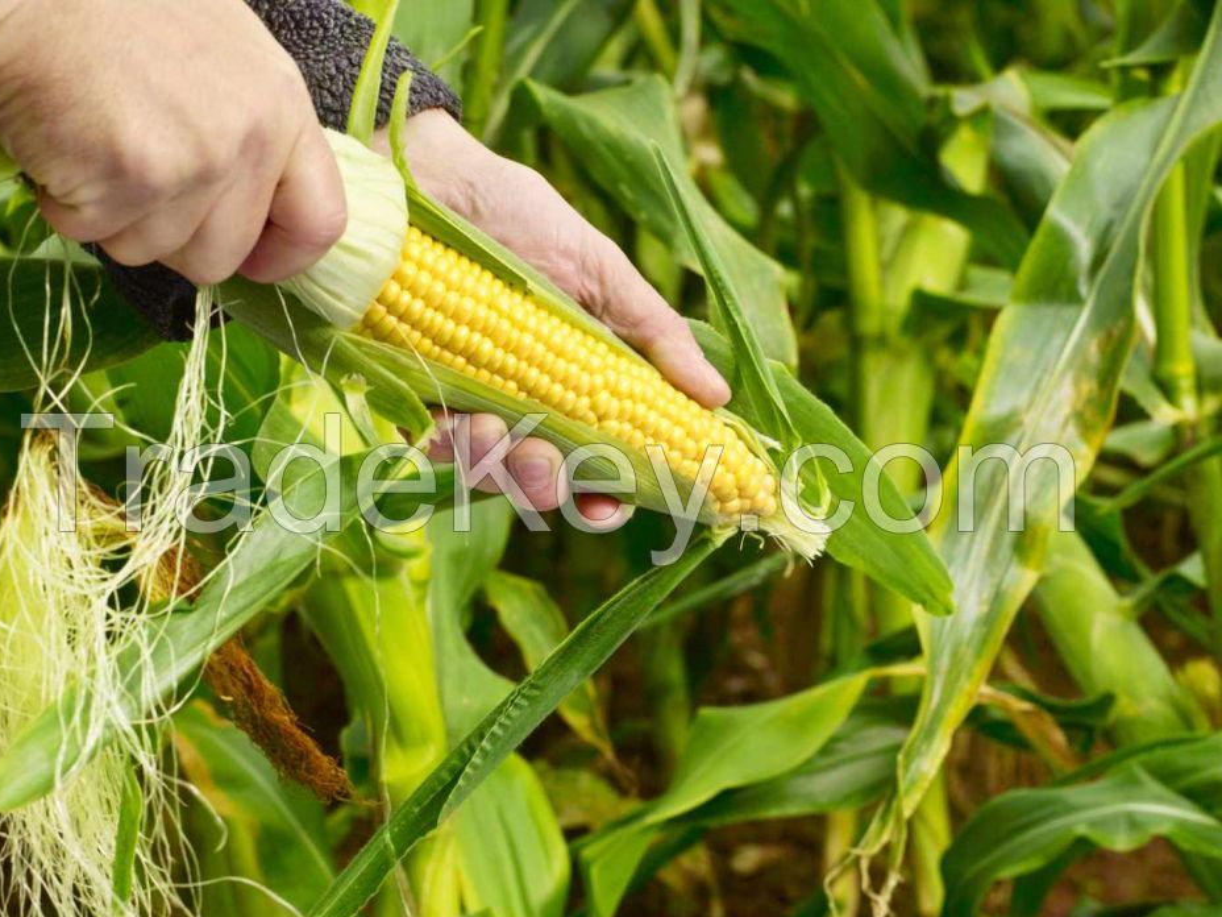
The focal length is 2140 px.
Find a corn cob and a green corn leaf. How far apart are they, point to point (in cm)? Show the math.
Corn cob: at (524, 347), depth ≈ 66.9 cm
Green corn leaf: at (188, 633), depth ≈ 67.1 cm
Offset in the image plane ≈ 13.8 cm
Depth offset = 67.1 - 66.9 = 0.2 cm
Straight-line distance = √(offset in the image plane² + depth offset²) = √(13.8² + 0.2²) = 13.8 cm
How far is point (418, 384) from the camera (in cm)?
67.6
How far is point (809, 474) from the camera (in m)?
0.737
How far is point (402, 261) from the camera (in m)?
0.646
